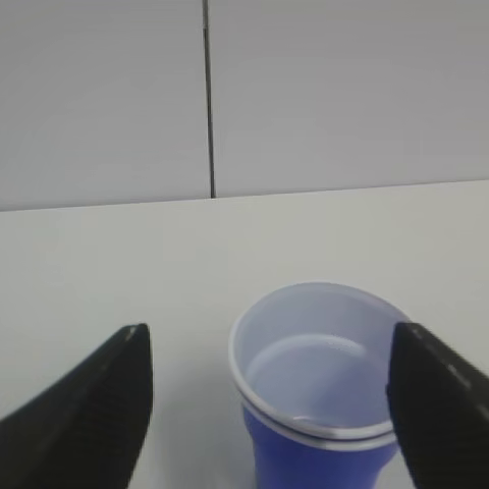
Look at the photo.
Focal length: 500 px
Query: Aligning with the blue paper cup seen at <305, 402>. Lateral correction? Vertical correction? [cm] Round it.
Result: Right 2 centimeters, then down 7 centimeters
Query: how far is the blue paper cup seen at <305, 402> in front of gripper along the direction its pointing
[cm] Round it.
Result: 7 centimeters
